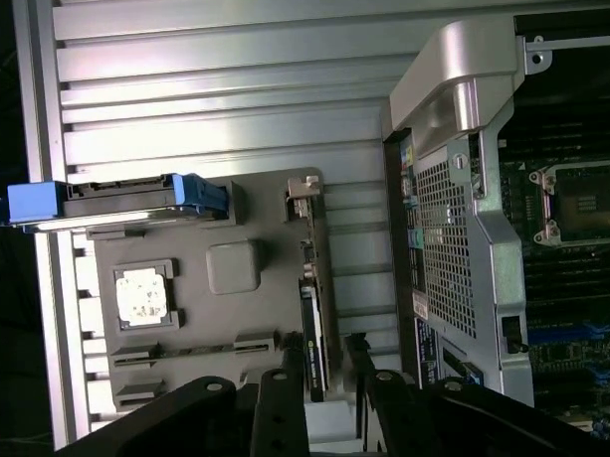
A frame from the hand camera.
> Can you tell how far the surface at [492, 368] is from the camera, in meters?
Approximately 0.215 m.
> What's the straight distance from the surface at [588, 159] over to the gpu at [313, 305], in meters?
Approximately 0.287 m.
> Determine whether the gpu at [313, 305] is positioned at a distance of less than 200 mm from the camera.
No.
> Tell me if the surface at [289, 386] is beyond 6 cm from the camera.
Yes.
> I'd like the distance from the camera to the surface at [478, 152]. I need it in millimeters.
222 mm, roughly.
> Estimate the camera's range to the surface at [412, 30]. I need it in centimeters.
It's roughly 37.0 cm from the lens.
